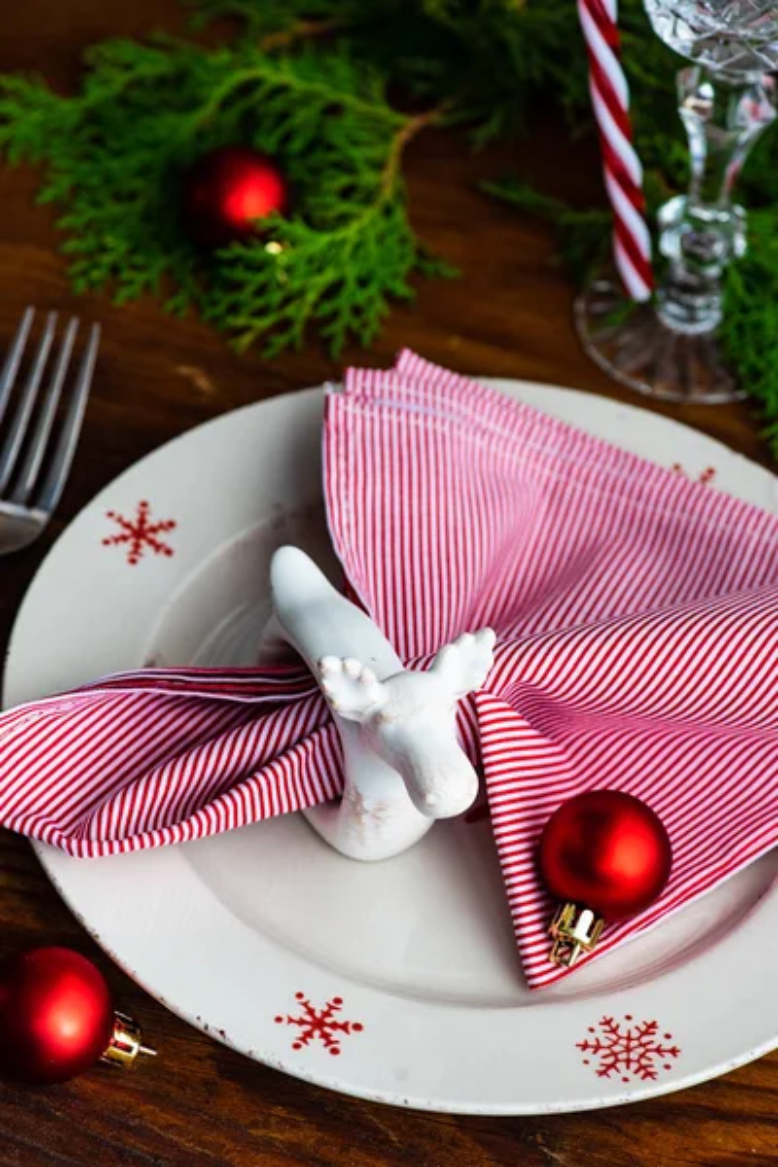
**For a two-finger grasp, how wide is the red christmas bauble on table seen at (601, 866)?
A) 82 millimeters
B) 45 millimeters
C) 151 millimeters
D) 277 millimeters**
B

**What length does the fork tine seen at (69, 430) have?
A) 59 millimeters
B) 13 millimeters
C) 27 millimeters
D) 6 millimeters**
A

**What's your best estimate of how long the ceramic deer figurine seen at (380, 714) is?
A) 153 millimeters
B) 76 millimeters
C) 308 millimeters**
B

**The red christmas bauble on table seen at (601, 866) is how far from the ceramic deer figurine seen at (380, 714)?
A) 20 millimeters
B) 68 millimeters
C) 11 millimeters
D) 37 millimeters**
B

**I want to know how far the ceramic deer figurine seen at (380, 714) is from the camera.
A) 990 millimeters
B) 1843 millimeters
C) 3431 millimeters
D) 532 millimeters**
D

